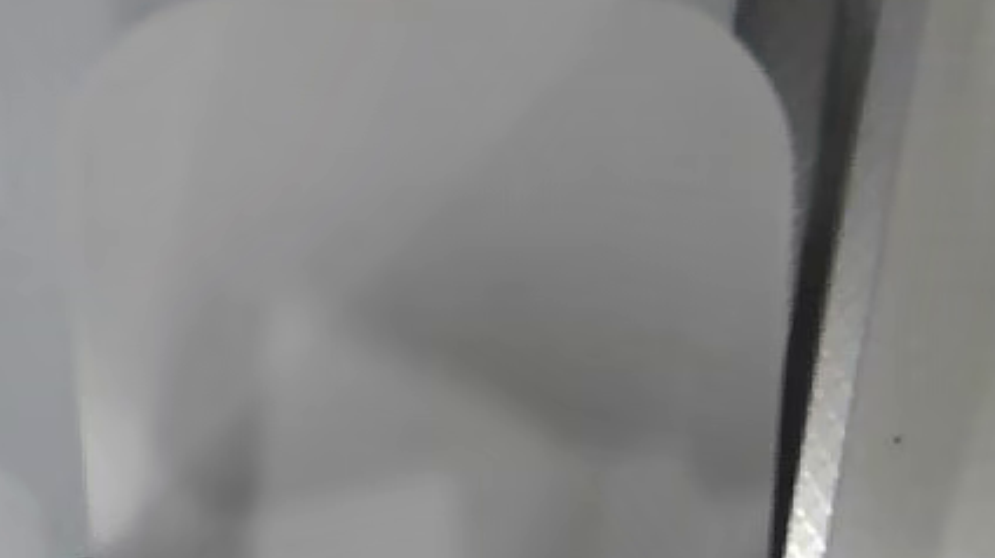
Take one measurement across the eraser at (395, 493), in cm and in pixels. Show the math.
True size: about 6.0 cm
Endpoints: (88, 493), (770, 493)
Size in pixels = 770 - 88 = 682 px
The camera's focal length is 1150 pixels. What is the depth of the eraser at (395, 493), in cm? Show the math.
Distance = focal length * true size / size in pixels = 1150 * 6.0 / 682 = 10.1 cm
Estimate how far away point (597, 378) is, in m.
0.098
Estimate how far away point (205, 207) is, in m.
0.096
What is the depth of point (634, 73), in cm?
9.4
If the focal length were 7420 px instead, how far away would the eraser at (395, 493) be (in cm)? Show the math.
Distance = focal length * true size / size in pixels = 7420 * 6.0 / 682 = 65.3 cm
